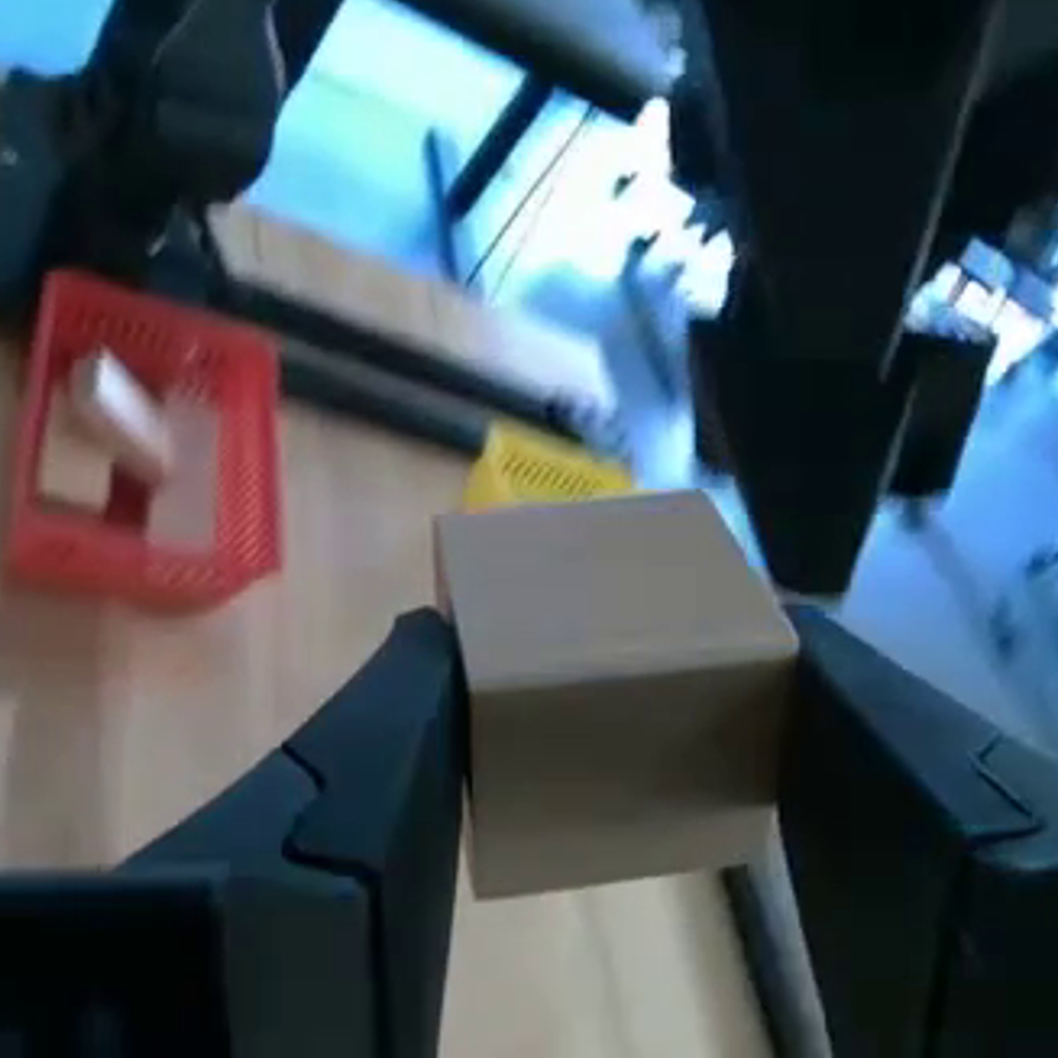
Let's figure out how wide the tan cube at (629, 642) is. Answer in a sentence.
I'd say 2.8 centimetres.
